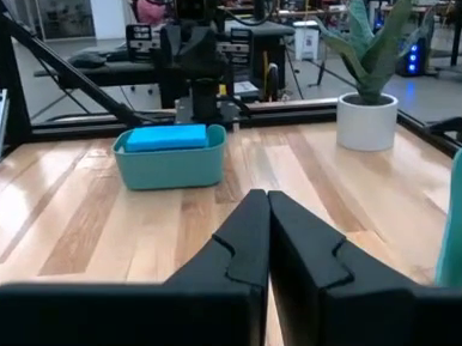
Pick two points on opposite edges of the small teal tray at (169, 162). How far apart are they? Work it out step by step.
Real size ≈ 14.3 cm
Edge pixels: (116, 162), (223, 154)
Size in pixels = √((223 − 116)² + (162 − 154)²) = 107 px
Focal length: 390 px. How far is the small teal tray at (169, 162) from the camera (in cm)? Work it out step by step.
Distance from the camera = focal length × real size ÷ size in pixels = 390 × 14.3 ÷ 107 = 52.1 cm
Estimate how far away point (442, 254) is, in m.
0.28
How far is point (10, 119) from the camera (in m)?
0.72
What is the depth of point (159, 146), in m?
0.52
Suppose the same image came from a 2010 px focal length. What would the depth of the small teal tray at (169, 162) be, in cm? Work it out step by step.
Distance from the camera = focal length × real size ÷ size in pixels = 2010 × 14.3 ÷ 107 = 268.6 cm
